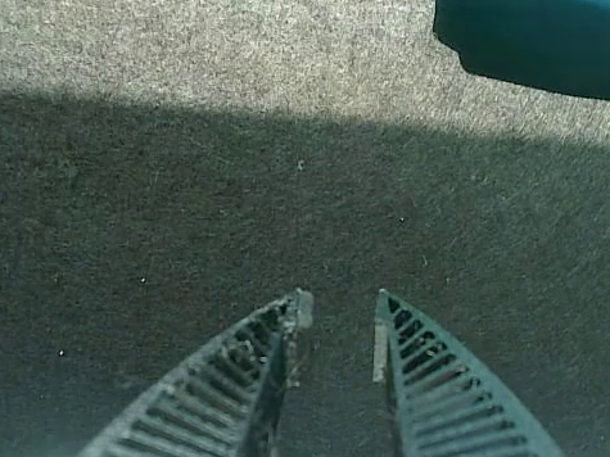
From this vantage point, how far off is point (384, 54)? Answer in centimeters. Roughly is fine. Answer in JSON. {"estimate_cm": 25}
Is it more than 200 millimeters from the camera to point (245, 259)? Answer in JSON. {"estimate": true}
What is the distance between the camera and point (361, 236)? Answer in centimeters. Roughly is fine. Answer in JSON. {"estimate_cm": 26}
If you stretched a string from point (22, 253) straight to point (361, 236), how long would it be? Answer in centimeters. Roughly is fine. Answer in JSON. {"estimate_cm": 15}
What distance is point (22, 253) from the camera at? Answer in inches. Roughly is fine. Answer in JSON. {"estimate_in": 10}
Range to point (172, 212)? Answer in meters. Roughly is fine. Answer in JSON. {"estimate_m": 0.26}
